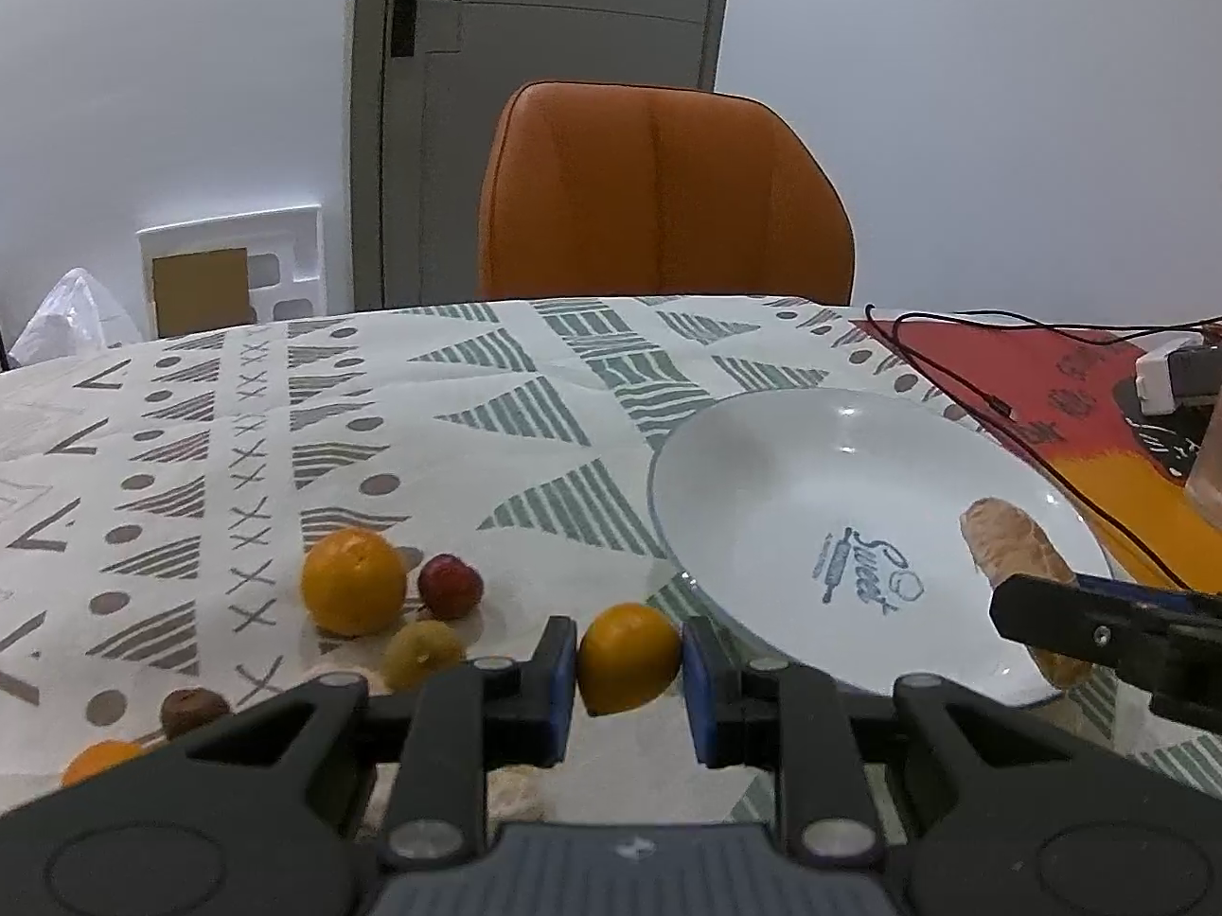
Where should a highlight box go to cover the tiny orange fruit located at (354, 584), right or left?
left
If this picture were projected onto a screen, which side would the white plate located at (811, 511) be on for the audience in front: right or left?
right
